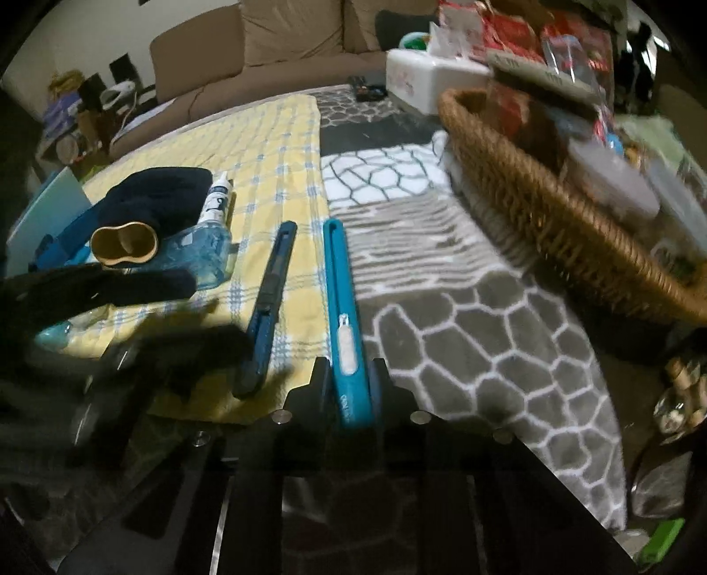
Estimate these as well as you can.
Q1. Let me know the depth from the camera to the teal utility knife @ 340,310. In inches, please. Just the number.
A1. 5.5

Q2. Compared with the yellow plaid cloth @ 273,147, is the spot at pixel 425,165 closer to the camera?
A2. Yes.

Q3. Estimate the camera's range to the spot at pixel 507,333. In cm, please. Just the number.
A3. 13.1

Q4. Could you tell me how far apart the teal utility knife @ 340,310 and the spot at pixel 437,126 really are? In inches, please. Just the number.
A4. 10.2

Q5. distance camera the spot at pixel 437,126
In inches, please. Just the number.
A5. 10.3

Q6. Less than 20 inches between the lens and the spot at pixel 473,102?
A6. Yes.

